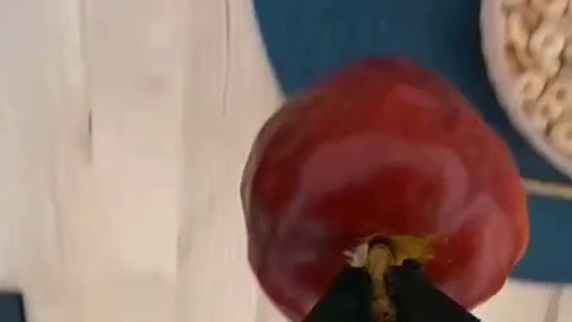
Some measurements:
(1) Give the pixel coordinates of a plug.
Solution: Not visible.
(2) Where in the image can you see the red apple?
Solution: (385, 185)
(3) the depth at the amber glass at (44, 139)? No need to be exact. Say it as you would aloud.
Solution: No amber glass in view.
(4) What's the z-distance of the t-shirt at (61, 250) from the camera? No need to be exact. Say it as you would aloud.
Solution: No t-shirt in view.
